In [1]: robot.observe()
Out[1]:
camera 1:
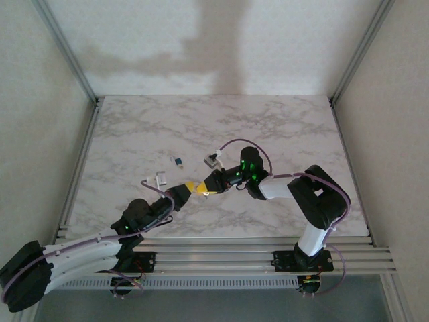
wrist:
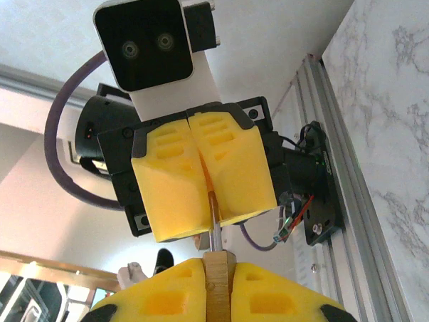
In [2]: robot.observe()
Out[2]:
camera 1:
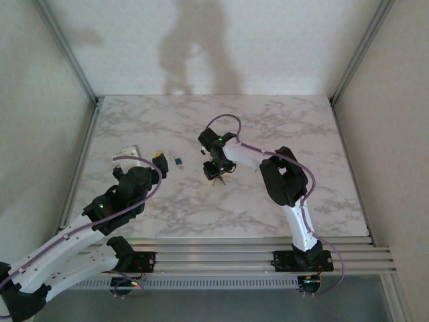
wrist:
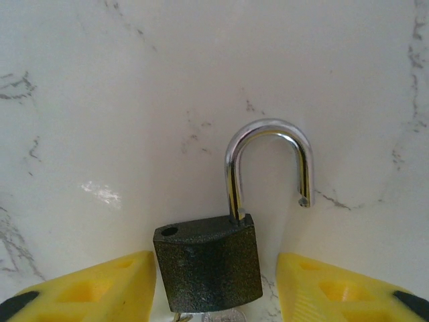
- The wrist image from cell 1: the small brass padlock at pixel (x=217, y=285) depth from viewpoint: 7.8 cm
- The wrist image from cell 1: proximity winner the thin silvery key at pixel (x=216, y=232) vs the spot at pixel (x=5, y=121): The thin silvery key at pixel (x=216, y=232)
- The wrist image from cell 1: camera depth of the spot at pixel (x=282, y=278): 7.5 cm
